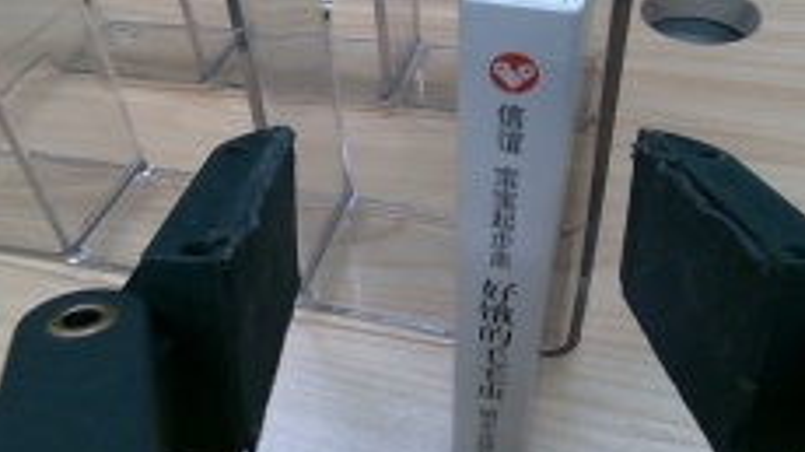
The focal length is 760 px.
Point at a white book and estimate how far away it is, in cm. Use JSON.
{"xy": [502, 331], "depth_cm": 13.9}
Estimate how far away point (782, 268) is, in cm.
7.3
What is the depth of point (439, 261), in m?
0.23
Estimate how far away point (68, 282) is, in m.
0.24
